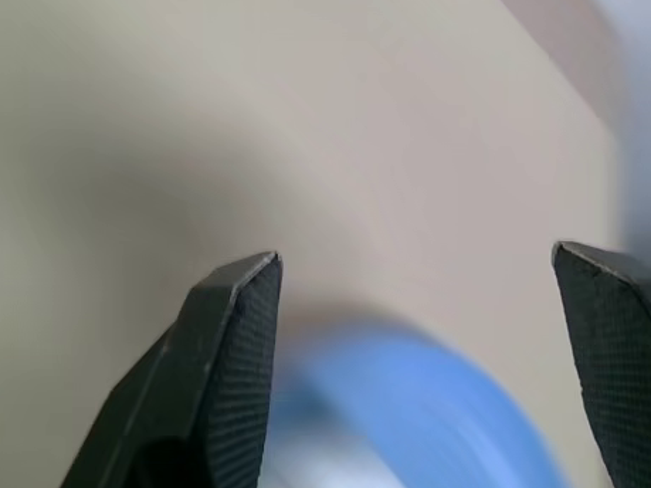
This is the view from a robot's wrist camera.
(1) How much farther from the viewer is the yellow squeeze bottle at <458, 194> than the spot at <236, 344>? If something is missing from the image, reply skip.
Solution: skip
